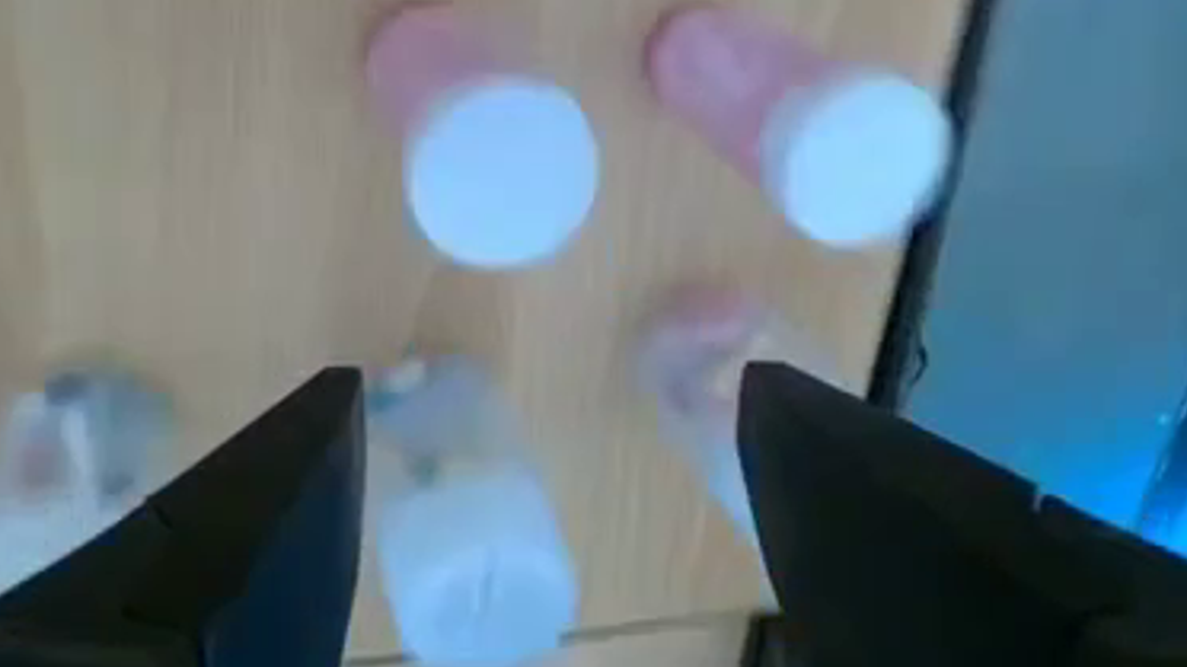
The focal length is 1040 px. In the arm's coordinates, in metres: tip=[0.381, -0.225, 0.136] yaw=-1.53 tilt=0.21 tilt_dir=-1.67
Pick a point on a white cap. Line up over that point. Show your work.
White cap: at (499, 154)
Going straight down, the gripper lands at: (475, 284)
Error right in the picture ≈ 0.003 m
Error up in the picture ≈ 0.018 m
Picture right, in the arm's axes = (cos(yaw), sin(yaw)) = (cos(-1.53), sin(-1.53)) = (0.041, -0.999)
Picture up, in the arm's axes = (-sin(yaw), cos(yaw)) = (0.999, 0.041)
Move = error right × picture right + error up × picture up = 0.003 × (0.041, -0.999) + 0.018 × (0.999, 0.041) = (0.018, -0.002) m
Target = tip + move = (0.381, -0.225) + (0.018, -0.002) = (0.399, -0.227) m
Distance to move = √(0.018² + (-0.002)²) = 0.018 m
Lined up before moving (within 0.02 m)? 0.018 < 0.02, so yes
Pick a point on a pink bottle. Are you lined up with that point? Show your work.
Pink bottle: at (824, 126)
Going straight down, the gripper lands at: (475, 284)
Error right in the picture ≈ 0.049 m
Error up in the picture ≈ 0.020 m
Picture right, in the arm's axes = (cos(yaw), sin(yaw)) = (cos(-1.53), sin(-1.53)) = (0.041, -0.999)
Picture up, in the arm's axes = (-sin(yaw), cos(yaw)) = (0.999, 0.041)
Move = error right × picture right + error up × picture up = 0.049 × (0.041, -0.999) + 0.020 × (0.999, 0.041) = (0.022, -0.048) m
Target = tip + move = (0.381, -0.225) + (0.022, -0.048) = (0.403, -0.273) m
Distance to move = √(0.022² + (-0.048)²) = 0.053 m
Lined up (within 0.02 m)? 0.053 ≥ 0.02, so no
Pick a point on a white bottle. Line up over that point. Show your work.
White bottle: at (470, 544)
Going straight down, the gripper lands at: (475, 284)
Error right in the picture ≈ 0.001 m
Error up in the picture ≈ -0.048 m
Picture right, in the arm's axes = (cos(yaw), sin(yaw)) = (cos(-1.53), sin(-1.53)) = (0.041, -0.999)
Picture up, in the arm's axes = (-sin(yaw), cos(yaw)) = (0.999, 0.041)
Move = error right × picture right + error up × picture up = 0.001 × (0.041, -0.999) + (-0.048) × (0.999, 0.041) = (-0.048, -0.003) m
Target = tip + move = (0.381, -0.225) + (-0.048, -0.003) = (0.333, -0.228) m
Distance to move = √((-0.048)² + (-0.003)²) = 0.048 m
Lined up before moving (within 0.02 m)? 0.048 ≥ 0.02, so no
